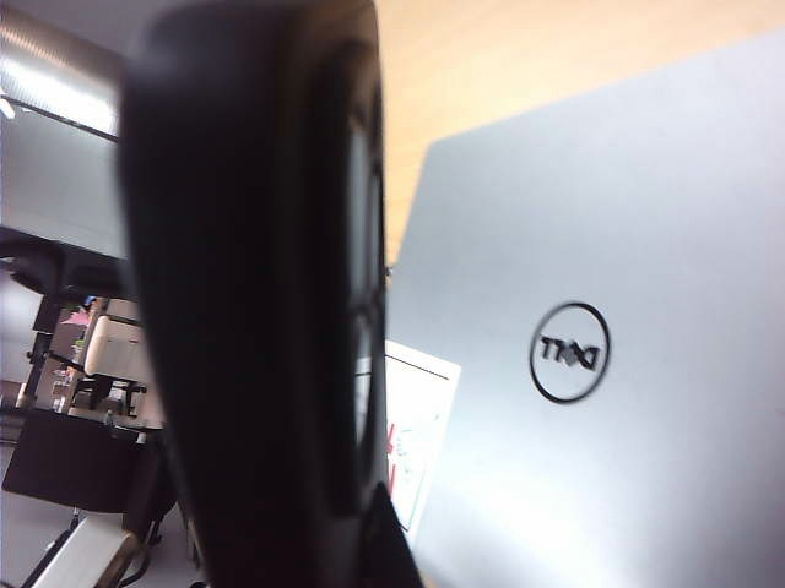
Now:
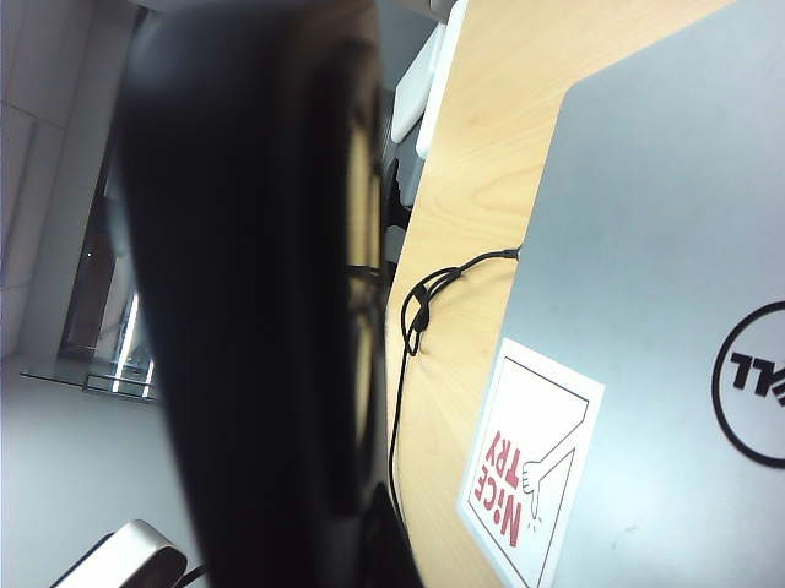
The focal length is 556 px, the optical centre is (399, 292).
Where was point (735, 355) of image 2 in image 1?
[543, 338]
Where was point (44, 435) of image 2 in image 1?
out of view
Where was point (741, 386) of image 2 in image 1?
[546, 357]
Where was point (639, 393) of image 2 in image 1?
[484, 369]
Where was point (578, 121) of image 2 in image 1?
[439, 172]
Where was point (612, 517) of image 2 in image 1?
[466, 457]
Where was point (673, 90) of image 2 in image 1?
[507, 160]
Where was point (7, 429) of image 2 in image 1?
out of view
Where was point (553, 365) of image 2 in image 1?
[422, 356]
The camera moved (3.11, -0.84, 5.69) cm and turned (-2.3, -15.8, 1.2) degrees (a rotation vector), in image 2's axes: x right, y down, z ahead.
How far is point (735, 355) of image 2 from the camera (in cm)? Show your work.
In image 1: (543, 338)
Lens distortion: small
With the camera's turn undone = (543, 338) rotated by (2.3, 15.8, -1.2) degrees = (724, 315)
Parallax in y = 315 − 355 = -40 px
Pixels from centre = 315 − 292 = 23 px
Depth = (focal length × move down − pixels from centre × move ahead) / parallax = (556 × (-0.84) − 23 × 5.69) / (-40) = (-467.04 − 130.87) / (-40) = -597.91 / (-40) = 14.9 cm
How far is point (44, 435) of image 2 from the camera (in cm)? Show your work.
In image 1: out of view, so can't triangulate
Estimated depth ≈ 364.2 cm
